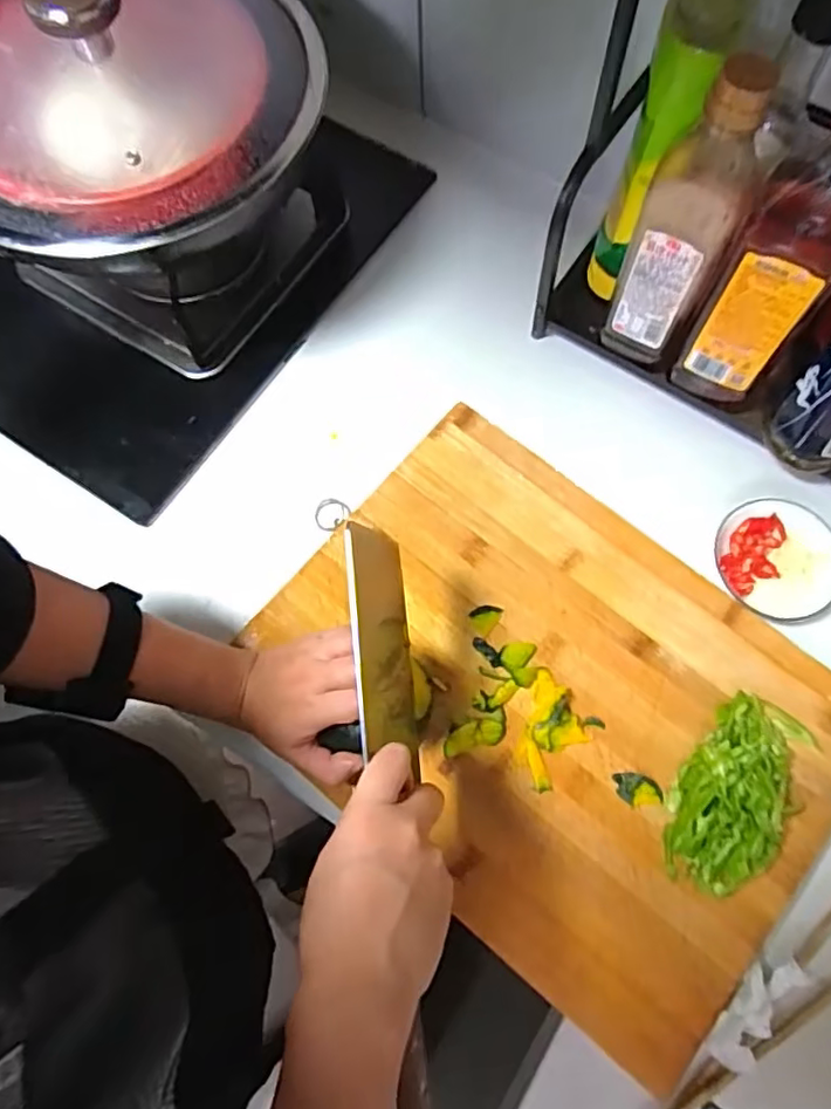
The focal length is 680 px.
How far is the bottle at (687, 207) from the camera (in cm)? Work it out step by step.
Endpoints: (769, 57), (614, 352)
True size ≈ 23.5 cm
Size in pixels = √((769 − 614)² + (352 − 57)²) = 333 px
Depth = focal length × true size ÷ size in pixels = 680 × 23.5 ÷ 333 = 48.0 cm
